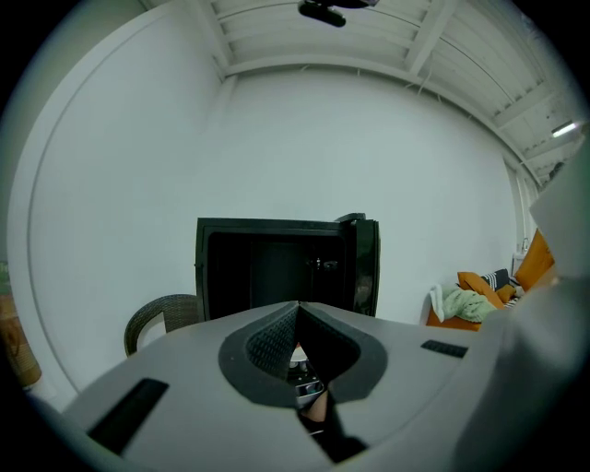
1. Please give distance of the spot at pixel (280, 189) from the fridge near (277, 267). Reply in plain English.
I get 49.6cm.
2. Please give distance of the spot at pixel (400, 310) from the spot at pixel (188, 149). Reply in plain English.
I get 194.1cm.
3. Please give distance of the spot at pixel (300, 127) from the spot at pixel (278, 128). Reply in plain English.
I get 16.2cm.
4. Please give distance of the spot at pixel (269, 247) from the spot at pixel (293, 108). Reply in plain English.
I get 110.7cm.
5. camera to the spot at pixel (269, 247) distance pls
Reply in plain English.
Depth: 59.4cm.
